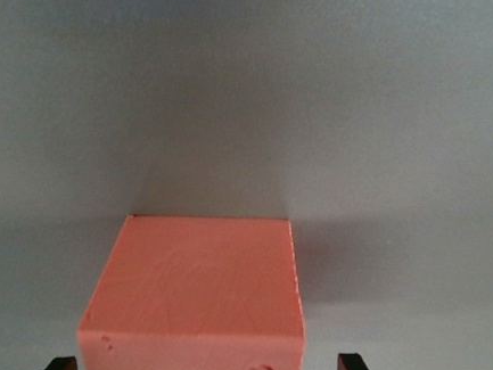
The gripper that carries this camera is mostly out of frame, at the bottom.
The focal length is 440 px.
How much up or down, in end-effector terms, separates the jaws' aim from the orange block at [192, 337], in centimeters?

A correction of 2.8 centimeters up.

